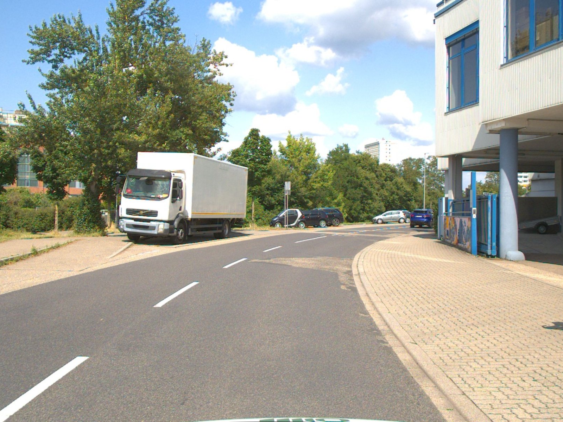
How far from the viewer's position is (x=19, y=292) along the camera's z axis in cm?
979

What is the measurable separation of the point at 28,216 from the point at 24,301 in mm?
41061

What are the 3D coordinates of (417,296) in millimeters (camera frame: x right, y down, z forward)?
(2524, 1518, 10630)

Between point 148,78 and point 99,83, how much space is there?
7.27m

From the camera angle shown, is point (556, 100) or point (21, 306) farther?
point (556, 100)

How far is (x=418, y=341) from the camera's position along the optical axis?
277 inches

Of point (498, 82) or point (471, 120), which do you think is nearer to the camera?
point (498, 82)

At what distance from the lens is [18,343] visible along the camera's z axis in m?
6.27

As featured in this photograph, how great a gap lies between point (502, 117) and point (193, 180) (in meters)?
11.9

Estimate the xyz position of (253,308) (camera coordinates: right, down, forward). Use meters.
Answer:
(-0.43, 1.44, 8.81)

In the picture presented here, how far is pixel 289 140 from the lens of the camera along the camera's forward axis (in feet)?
219

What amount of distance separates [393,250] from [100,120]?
528 inches

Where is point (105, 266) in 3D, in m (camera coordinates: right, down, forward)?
(-4.49, 1.36, 14.42)

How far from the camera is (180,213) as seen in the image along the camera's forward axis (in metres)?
22.8

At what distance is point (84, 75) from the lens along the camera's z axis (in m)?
27.7

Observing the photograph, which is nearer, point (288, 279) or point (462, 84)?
point (288, 279)

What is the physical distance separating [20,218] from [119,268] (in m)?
36.8

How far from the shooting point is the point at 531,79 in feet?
55.0

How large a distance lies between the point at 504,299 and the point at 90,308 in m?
7.06

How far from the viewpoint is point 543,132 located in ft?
63.1

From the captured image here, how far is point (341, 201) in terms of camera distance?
70.3 metres

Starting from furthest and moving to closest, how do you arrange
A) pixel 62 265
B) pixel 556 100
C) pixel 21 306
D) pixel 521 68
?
pixel 521 68
pixel 556 100
pixel 62 265
pixel 21 306

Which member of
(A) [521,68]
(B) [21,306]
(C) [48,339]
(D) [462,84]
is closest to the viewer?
(C) [48,339]
